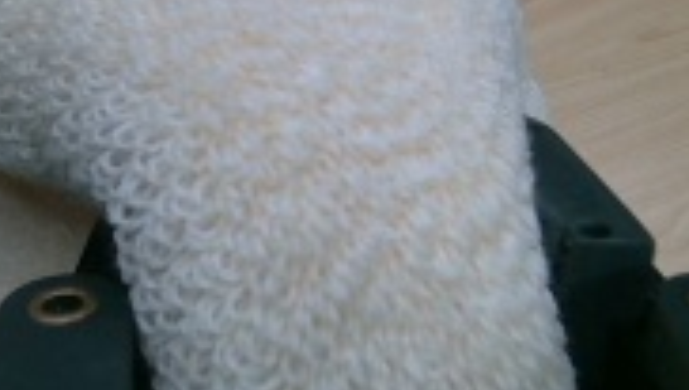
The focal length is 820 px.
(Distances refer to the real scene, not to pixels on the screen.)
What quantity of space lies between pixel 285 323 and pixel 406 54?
3.0 cm

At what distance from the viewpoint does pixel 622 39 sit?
49.5cm

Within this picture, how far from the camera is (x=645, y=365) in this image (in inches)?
3.12

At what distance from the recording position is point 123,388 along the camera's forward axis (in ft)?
0.21

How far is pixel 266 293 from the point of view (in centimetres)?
7.3

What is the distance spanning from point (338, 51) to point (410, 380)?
3.2 cm

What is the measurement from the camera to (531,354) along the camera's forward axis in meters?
0.08

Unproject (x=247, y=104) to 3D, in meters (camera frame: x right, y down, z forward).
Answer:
(-0.009, -0.009, 0.078)

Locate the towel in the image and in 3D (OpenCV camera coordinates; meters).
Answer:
(251, 126), at (-0.009, -0.006, 0.077)

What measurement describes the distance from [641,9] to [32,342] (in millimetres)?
502

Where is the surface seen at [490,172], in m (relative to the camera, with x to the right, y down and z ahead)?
(0.014, -0.002, 0.081)

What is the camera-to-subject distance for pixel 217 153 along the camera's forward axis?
0.08 meters

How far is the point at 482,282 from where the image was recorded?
0.08 metres

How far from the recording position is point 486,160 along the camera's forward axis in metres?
0.08

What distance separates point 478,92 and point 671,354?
0.03 metres
